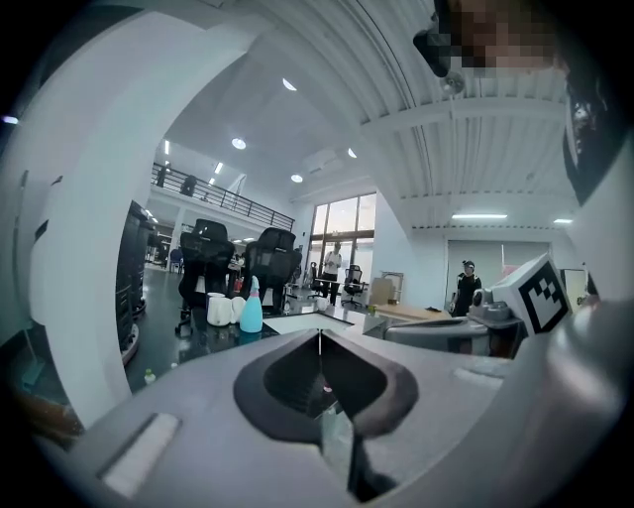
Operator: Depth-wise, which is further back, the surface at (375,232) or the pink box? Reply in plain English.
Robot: I can't tell, because I don't see any pink box.
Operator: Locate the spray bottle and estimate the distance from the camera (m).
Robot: (252,309), 0.49 m
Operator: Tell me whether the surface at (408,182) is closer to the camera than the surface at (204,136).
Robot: yes
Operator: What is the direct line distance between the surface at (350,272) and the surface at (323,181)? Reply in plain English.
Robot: The direct distance between the surface at (350,272) and the surface at (323,181) works out to 4.02 m.
